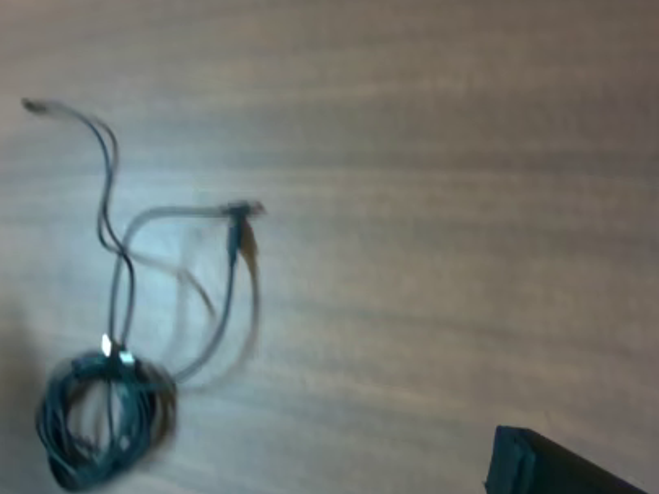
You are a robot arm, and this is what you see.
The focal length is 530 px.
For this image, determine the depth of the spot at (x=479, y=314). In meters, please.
0.323 meters.
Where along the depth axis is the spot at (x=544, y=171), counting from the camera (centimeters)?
33.2 centimeters.
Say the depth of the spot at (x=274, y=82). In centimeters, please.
40.4 centimeters.
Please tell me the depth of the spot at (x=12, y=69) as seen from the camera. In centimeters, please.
50.6 centimeters.
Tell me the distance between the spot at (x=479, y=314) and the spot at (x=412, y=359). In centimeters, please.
4.7 centimeters.
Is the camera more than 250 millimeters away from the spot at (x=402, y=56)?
Yes.
